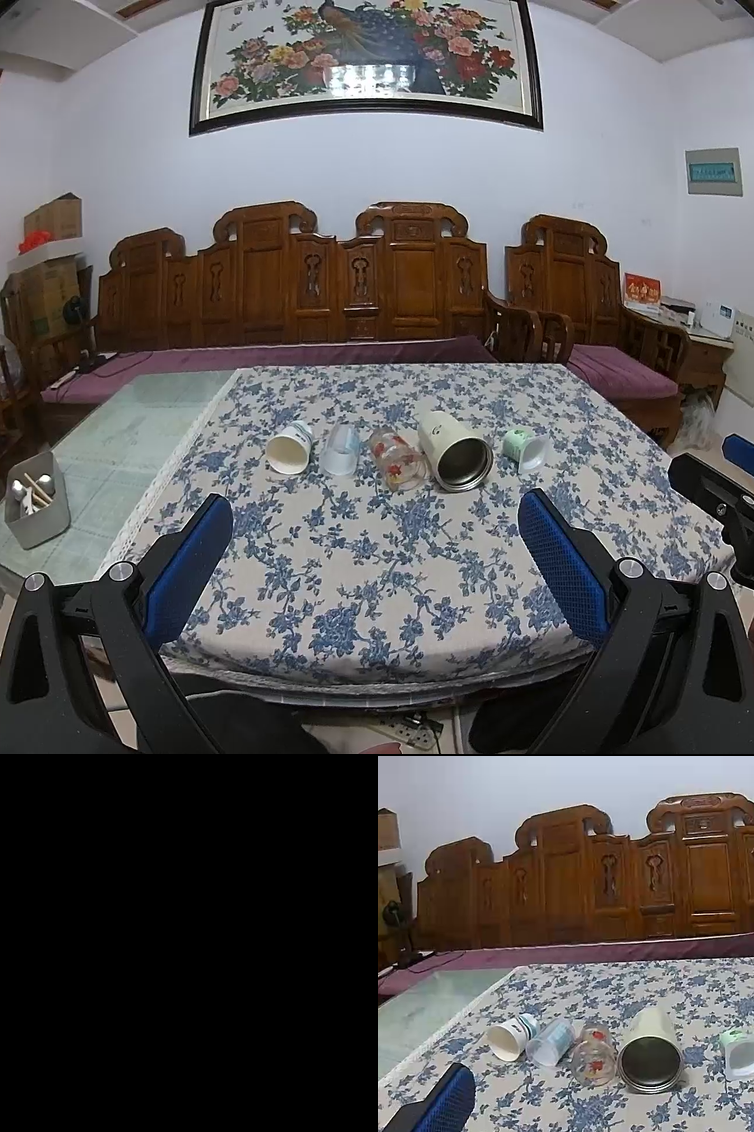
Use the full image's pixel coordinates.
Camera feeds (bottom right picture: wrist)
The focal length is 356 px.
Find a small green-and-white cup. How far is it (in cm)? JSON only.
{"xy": [744, 1051], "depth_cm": 47.0}
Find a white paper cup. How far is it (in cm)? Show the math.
Pixel: (512, 1035)
Endpoints: (508, 1019), (520, 1055)
Size in pixels = sqrt((520 - 508)^2 + (1055 - 1019)^2) = 38 px
Real size: about 6.5 cm
Distance = focal length * real size / size in pixels = 356 * 6.5 / 38 = 60.9 cm
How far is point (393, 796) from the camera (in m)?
1.911
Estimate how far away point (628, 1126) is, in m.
0.423
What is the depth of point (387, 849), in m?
1.812
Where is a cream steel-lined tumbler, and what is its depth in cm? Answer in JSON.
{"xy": [651, 1051], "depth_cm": 49.2}
